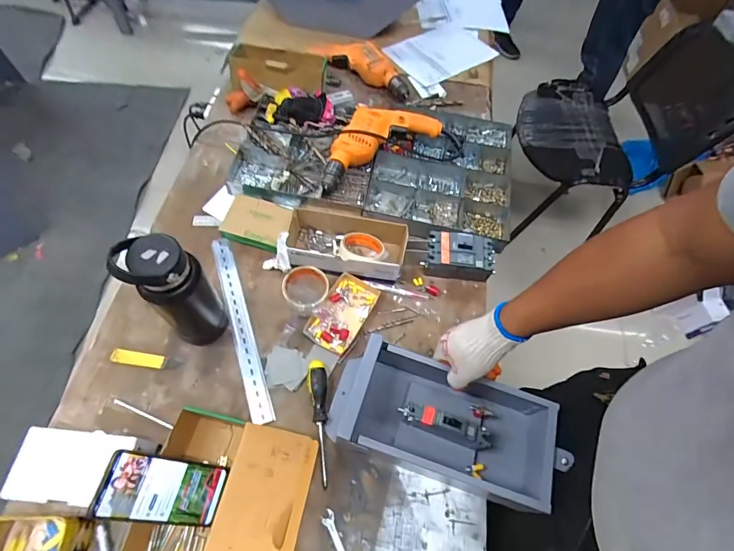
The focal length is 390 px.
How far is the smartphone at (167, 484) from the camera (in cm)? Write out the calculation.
Edge pixels: (100, 483), (219, 502)
True size across the view ≈ 16.3 cm
Size in pixels = √((219 - 100)² + (502 - 483)²) = 121 px
Distance = focal length · true size / size in pixels = 390 · 16.3 / 121 = 52.5 cm
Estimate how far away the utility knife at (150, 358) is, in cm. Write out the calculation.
Edge pixels: (110, 355), (180, 365)
True size across the view ≈ 12.1 cm
Size in pixels = √((180 - 110)² + (365 - 355)²) = 71 px
Distance = focal length · true size / size in pixels = 390 · 12.1 / 71 = 66.5 cm
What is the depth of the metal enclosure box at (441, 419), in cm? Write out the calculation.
Edge pixels: (340, 381), (555, 464)
True size across the view ≈ 36.5 cm
Size in pixels = √((555 - 340)² + (464 - 381)²) = 230 px
Distance = focal length · true size / size in pixels = 390 · 36.5 / 230 = 61.9 cm
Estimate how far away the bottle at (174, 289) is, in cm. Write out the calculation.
Edge pixels: (121, 240), (224, 332)
True size across the view ≈ 21.2 cm
Size in pixels = √((224 - 121)² + (332 - 240)²) = 138 px
Distance = focal length · true size / size in pixels = 390 · 21.2 / 138 = 59.9 cm
